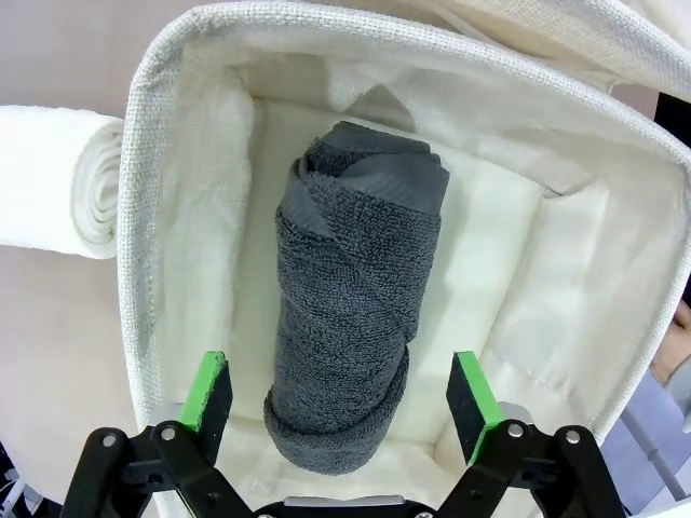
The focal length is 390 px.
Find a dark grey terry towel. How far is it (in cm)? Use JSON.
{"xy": [358, 221], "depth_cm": 15.3}
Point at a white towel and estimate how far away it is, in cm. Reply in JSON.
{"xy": [58, 151], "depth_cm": 14.4}
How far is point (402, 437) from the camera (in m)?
0.298
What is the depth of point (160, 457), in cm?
8.2
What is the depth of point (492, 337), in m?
0.263
